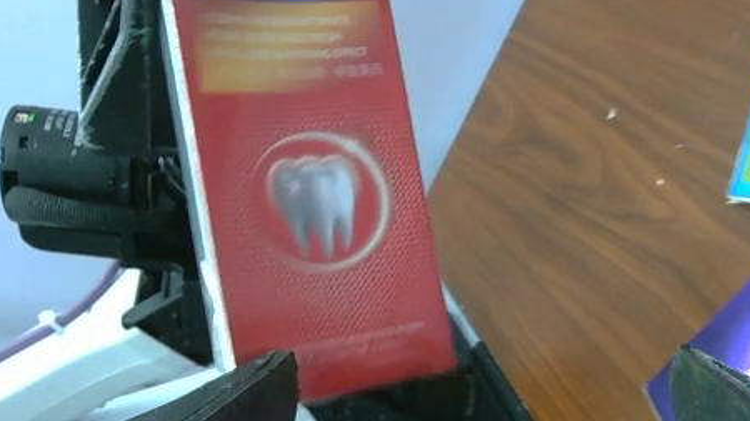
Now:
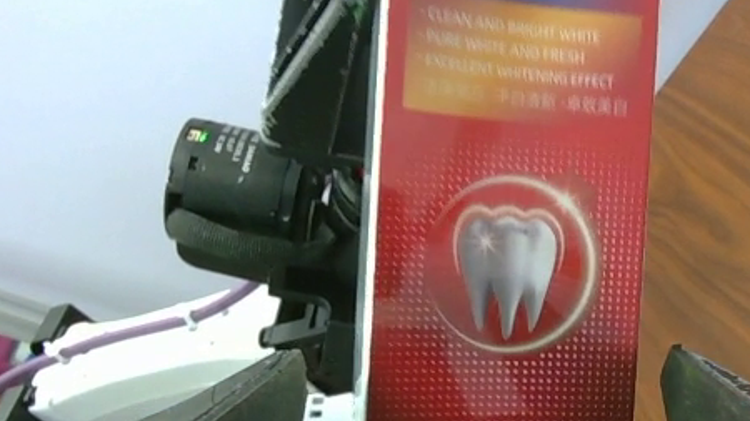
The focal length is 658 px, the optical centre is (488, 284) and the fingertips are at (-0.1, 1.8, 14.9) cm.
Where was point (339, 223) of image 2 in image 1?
[175, 192]
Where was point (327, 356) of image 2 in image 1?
[187, 321]
